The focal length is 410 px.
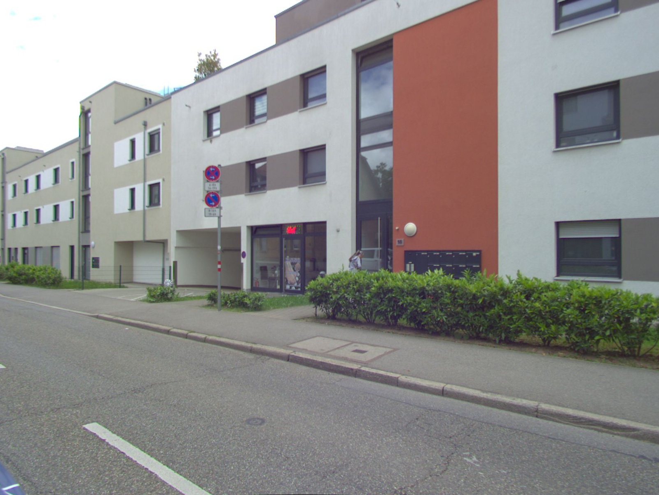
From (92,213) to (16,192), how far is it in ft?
58.3

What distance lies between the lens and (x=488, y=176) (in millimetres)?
11213

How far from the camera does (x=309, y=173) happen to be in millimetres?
15221

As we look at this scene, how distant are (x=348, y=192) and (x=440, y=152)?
3.26 m

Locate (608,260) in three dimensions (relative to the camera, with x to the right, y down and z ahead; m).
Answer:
(6.37, 0.29, 9.83)

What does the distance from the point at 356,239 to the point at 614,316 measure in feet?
28.7

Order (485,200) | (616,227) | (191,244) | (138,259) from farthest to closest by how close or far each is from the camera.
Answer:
1. (138,259)
2. (191,244)
3. (485,200)
4. (616,227)

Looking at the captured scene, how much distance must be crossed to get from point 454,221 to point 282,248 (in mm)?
6949

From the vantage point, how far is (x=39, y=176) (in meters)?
33.7

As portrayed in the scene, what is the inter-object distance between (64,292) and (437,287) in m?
16.4

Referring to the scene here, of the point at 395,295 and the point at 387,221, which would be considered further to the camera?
the point at 387,221

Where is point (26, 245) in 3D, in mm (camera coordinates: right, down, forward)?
(-27457, -166, 35577)

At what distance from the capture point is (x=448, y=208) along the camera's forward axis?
1185cm

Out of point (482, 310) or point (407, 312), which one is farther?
point (407, 312)

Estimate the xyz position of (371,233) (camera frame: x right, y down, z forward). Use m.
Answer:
(1.48, -0.48, 14.87)

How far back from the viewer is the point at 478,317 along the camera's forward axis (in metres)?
6.82

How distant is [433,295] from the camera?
25.4 ft

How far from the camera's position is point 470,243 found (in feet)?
37.6

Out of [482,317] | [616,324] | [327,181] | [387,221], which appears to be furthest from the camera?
[327,181]

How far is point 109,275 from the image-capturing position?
25.1 meters

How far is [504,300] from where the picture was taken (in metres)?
6.76

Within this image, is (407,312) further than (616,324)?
Yes

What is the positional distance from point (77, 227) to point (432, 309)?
29.0 metres
